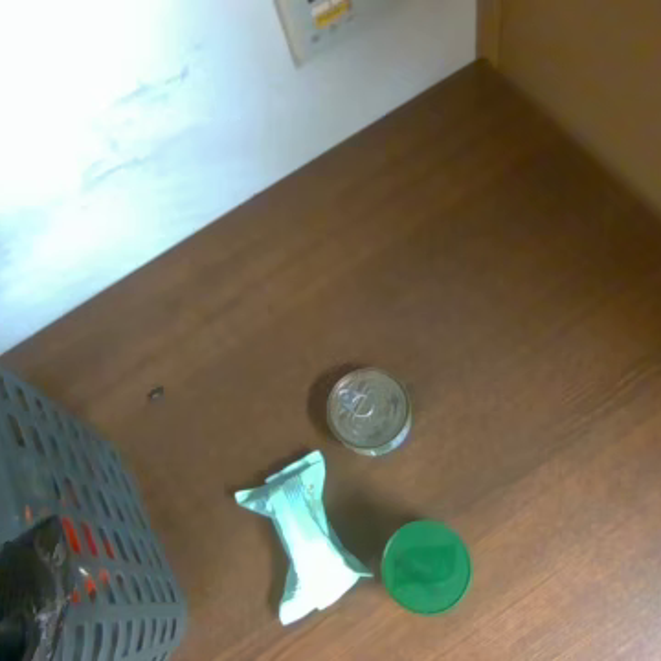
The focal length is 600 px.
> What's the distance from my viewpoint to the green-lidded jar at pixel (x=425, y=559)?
About 43.5 centimetres.
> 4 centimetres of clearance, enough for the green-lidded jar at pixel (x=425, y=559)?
No.
